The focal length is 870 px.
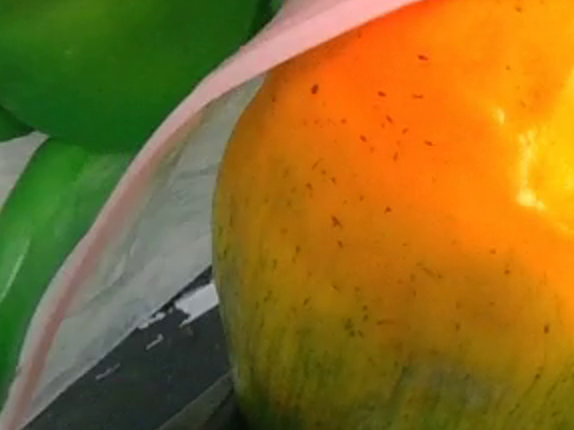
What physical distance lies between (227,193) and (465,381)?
3.5 cm

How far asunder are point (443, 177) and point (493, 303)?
1.5cm

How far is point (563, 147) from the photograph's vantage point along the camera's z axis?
0.08 m

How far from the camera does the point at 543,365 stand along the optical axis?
0.09 meters

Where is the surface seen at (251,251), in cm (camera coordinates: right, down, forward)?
(-0.4, 0.4, 10.2)

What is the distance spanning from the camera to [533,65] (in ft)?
0.28

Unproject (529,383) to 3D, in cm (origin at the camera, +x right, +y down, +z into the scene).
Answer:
(2.7, 1.9, 9.4)

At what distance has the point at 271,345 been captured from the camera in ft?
0.34

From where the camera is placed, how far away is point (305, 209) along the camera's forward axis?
0.10 meters

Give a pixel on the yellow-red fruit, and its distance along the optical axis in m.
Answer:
(453, 249), 0.089 m

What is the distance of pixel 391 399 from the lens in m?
0.10

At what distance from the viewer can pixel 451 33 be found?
87 mm

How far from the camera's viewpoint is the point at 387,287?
0.303 feet
